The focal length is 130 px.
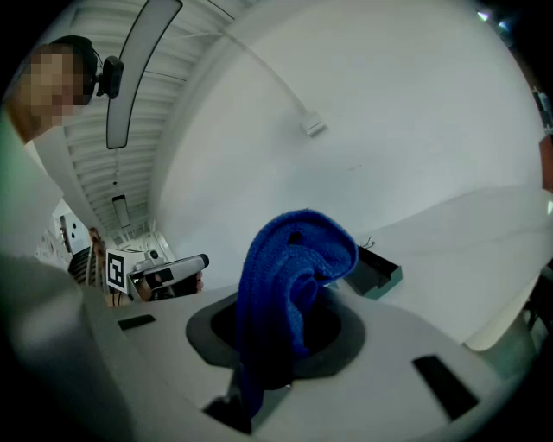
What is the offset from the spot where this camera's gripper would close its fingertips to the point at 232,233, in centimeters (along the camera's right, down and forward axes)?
(-35.1, 5.3, 90.4)

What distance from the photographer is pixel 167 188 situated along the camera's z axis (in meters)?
1.350

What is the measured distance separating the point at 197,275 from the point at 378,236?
0.649 m

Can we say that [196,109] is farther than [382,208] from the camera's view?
Yes

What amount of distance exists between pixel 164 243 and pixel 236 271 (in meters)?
2.261

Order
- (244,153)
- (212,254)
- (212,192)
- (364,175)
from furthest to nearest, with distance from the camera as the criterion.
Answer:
(212,254) > (212,192) > (244,153) > (364,175)

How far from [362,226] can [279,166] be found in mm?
513

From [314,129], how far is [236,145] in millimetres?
479

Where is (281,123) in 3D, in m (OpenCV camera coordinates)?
(0.024, -0.483, 0.554)

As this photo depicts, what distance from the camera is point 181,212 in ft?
4.371

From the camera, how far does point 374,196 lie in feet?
1.605

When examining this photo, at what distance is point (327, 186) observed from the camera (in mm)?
572

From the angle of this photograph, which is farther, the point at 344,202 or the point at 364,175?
the point at 344,202

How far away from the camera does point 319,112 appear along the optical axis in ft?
1.520

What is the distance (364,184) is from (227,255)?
1192mm

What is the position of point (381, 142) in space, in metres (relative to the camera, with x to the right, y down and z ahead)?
(0.432, -0.323, 0.398)

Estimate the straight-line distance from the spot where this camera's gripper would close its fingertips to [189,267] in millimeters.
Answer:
153

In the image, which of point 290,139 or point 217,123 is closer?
point 290,139

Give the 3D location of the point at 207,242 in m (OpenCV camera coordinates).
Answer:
(-0.718, 0.229, 1.256)

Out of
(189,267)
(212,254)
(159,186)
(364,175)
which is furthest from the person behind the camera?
(159,186)

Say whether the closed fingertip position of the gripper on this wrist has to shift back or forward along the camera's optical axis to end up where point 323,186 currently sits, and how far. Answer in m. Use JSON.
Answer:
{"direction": "forward", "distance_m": 0.475}

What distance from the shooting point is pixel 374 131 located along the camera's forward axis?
39.6cm

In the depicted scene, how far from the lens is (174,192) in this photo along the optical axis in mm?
1261

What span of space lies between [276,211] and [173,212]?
5.109 feet

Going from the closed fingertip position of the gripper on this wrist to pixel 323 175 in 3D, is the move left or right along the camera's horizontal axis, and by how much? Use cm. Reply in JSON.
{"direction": "right", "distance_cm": 22.5}

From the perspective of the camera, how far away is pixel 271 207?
29.72 inches

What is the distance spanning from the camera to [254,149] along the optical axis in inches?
26.38
